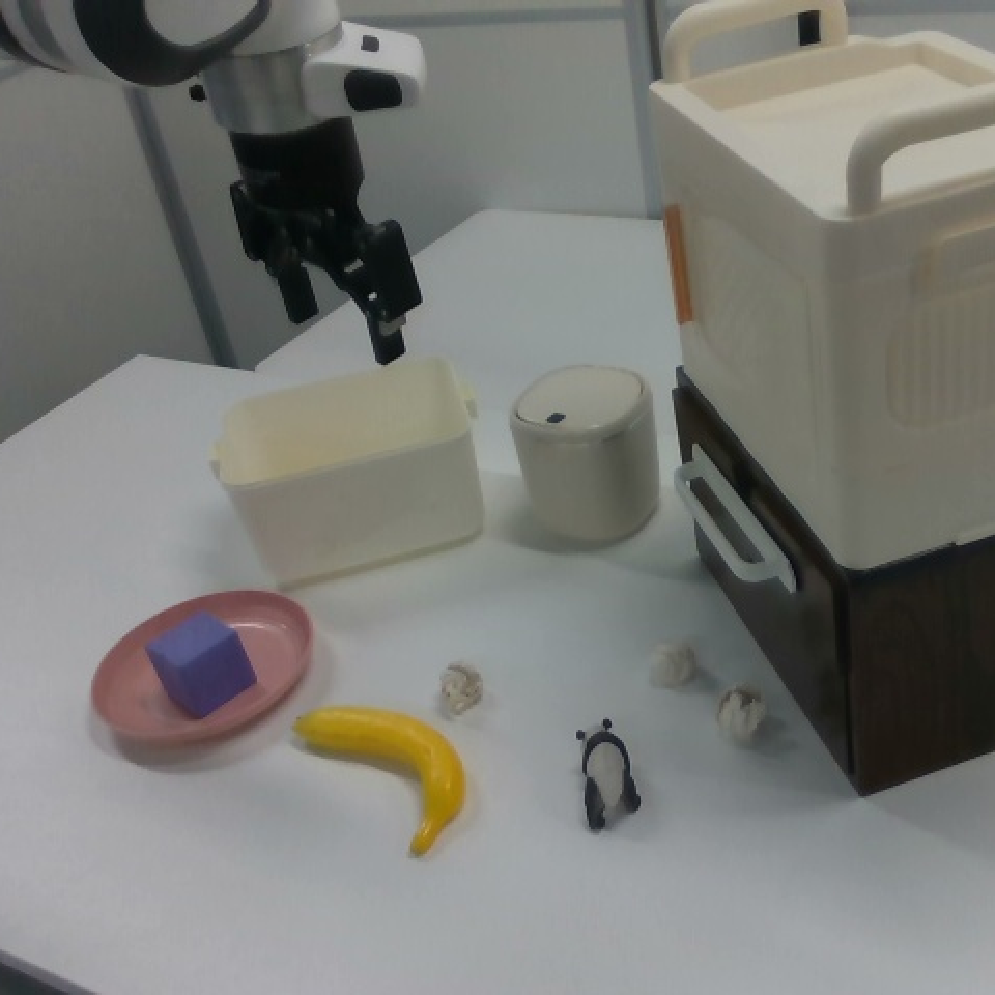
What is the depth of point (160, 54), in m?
0.633
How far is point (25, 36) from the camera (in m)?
0.641
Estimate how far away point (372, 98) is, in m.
0.742
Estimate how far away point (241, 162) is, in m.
0.772
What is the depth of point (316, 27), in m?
0.719
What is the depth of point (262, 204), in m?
0.781
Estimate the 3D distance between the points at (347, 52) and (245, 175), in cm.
10.4
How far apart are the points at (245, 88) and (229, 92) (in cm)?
1.2
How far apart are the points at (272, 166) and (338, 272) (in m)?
0.079
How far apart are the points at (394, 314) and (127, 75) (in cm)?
22.0
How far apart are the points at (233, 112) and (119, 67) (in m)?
0.106
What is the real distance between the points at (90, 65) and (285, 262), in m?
0.230
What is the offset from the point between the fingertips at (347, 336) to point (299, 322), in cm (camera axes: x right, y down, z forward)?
-3.8, -1.3, 1.8
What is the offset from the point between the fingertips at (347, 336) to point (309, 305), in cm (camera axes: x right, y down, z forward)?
-3.1, -2.5, 2.0
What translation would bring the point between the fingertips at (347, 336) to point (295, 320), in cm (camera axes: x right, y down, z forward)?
-4.0, -1.4, 1.4
